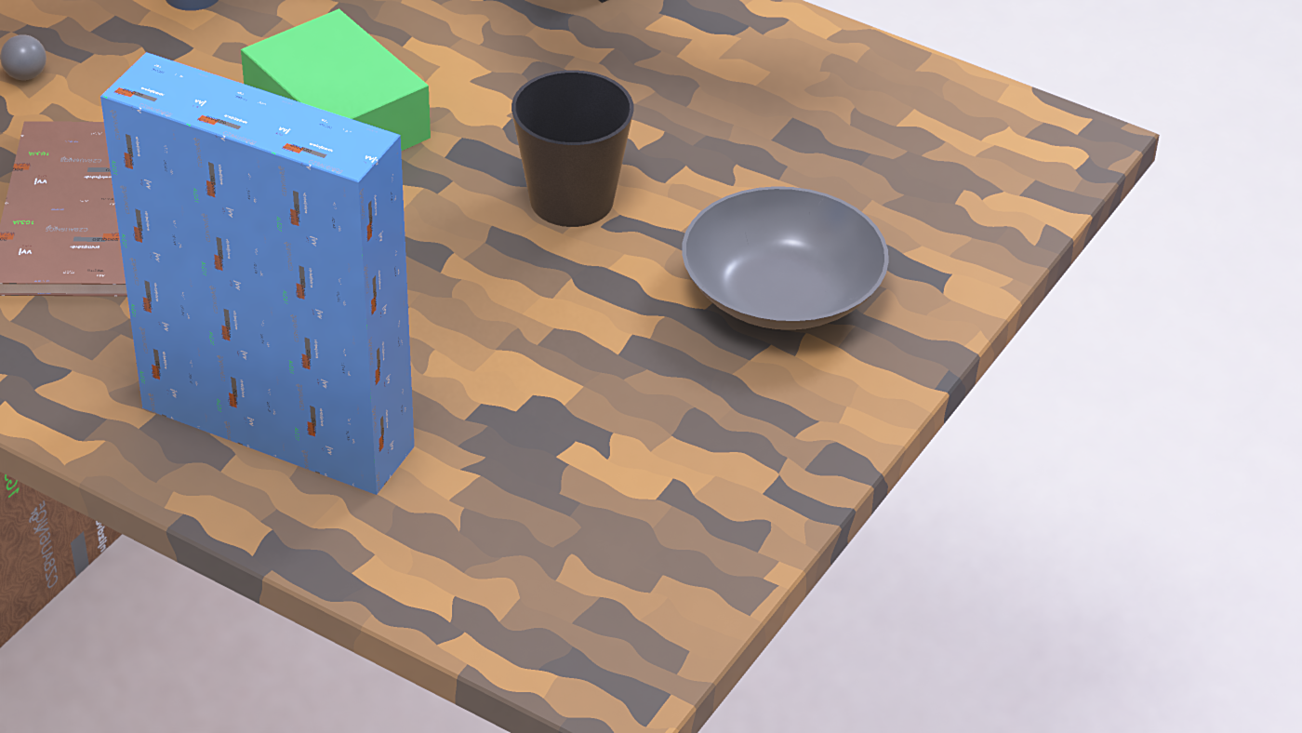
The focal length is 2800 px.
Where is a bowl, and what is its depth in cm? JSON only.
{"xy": [785, 257], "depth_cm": 207.8}
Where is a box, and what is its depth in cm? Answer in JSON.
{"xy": [264, 269], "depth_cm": 179.7}
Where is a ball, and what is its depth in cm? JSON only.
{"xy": [22, 57], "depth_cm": 219.4}
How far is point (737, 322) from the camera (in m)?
2.030
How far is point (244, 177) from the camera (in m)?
1.751
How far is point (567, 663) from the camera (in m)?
1.787
